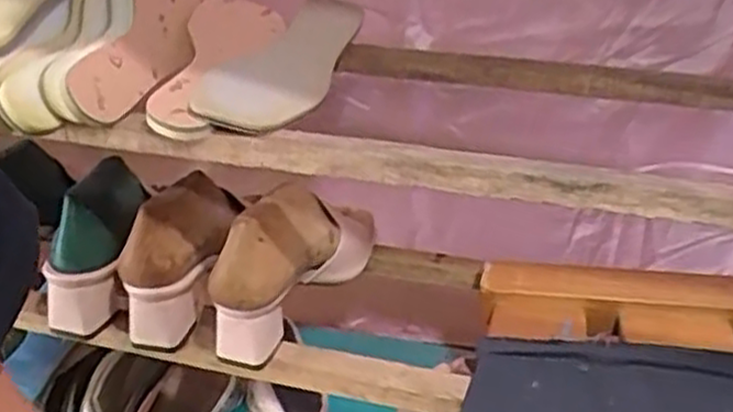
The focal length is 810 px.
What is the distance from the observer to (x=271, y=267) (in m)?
0.662

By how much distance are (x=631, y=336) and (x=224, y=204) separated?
37.9 cm

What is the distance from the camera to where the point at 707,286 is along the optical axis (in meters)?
0.696

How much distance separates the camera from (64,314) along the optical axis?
0.708 metres

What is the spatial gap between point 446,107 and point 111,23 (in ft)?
1.505

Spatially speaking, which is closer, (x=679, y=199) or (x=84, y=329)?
(x=679, y=199)

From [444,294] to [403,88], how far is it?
0.293 m

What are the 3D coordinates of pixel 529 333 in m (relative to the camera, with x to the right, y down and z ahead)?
(0.136, 0.107, 0.688)

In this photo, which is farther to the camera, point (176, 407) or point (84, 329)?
point (176, 407)

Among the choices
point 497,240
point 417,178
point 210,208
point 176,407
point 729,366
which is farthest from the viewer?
point 497,240

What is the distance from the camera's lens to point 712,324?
2.232 feet

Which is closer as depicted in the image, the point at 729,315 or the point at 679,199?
the point at 679,199

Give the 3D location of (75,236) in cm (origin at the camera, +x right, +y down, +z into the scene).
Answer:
(-25.0, 2.6, 69.1)

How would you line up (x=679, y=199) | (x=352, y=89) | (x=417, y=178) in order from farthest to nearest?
(x=352, y=89), (x=417, y=178), (x=679, y=199)

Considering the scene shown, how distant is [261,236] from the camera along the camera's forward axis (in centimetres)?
65.3

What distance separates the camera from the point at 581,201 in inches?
21.44

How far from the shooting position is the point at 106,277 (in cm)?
70.4

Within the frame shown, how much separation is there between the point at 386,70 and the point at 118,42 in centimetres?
22.9

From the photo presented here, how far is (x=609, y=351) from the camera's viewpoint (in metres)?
0.655

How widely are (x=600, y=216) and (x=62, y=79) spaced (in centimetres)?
68.7

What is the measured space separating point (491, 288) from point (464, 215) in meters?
0.380

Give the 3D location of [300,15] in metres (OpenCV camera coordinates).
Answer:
(-0.062, -0.178, 0.756)

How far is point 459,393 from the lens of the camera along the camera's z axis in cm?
66.5
